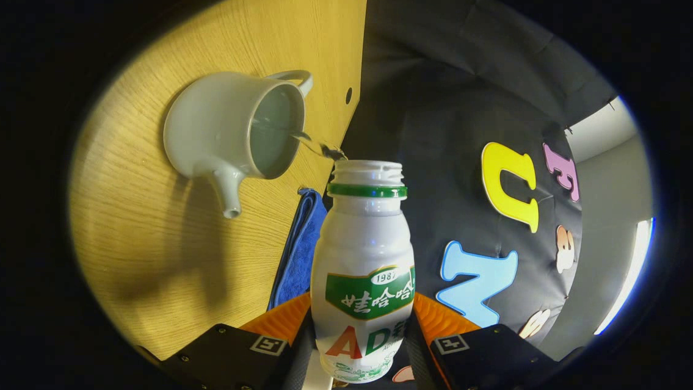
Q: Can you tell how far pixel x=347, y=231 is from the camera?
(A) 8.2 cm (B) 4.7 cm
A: A
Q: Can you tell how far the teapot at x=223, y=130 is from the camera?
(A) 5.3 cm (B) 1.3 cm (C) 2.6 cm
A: A
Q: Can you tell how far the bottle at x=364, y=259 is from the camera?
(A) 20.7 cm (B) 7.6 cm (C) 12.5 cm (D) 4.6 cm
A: B
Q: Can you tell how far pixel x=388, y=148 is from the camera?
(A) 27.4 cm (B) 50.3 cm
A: B
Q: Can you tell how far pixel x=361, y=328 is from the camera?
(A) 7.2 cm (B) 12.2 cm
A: A
